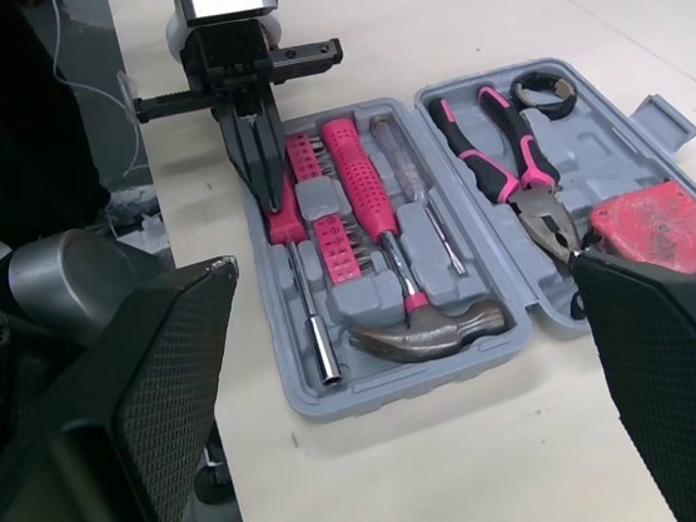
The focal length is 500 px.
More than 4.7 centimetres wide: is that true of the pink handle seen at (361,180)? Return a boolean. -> False
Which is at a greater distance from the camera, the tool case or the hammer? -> tool case
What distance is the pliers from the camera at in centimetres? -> 29
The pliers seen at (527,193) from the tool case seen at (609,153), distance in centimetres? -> 7
